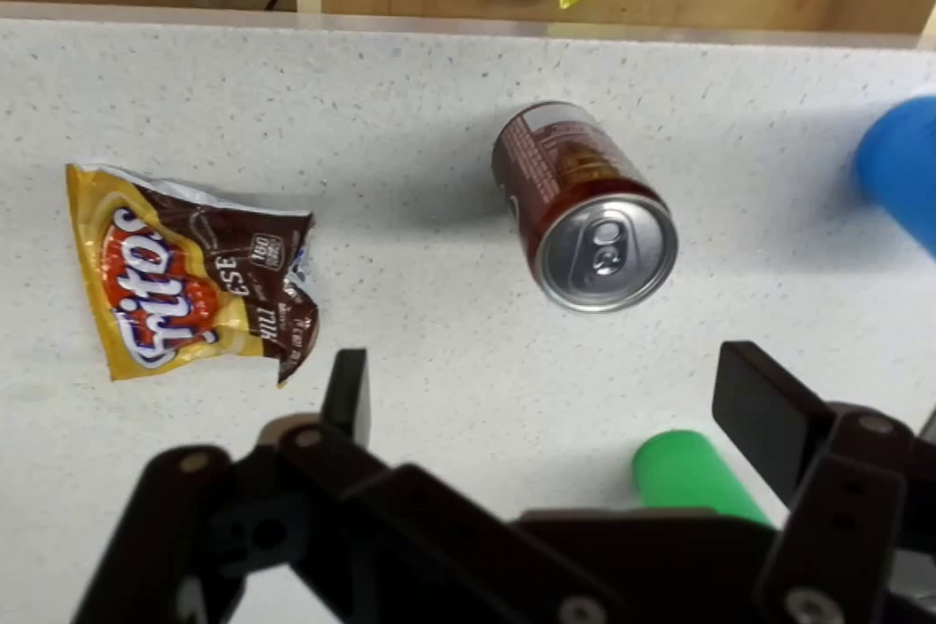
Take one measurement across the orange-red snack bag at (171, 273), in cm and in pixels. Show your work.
Actual size ~ 11.3 cm
Edge pixels: (83, 271), (304, 278)
Apparent size = sqrt((304 - 83)**2 + (278 - 271)**2) = 221 px
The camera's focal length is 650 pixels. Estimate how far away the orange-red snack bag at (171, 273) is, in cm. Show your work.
Depth = focal length * actual size / apparent size = 650 * 11.3 / 221 = 33.2 cm
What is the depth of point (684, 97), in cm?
31.8
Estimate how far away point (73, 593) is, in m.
0.52
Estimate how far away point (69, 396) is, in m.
0.40
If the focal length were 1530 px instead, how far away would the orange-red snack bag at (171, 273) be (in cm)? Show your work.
Depth = focal length * actual size / apparent size = 1530 * 11.3 / 221 = 78.2 cm
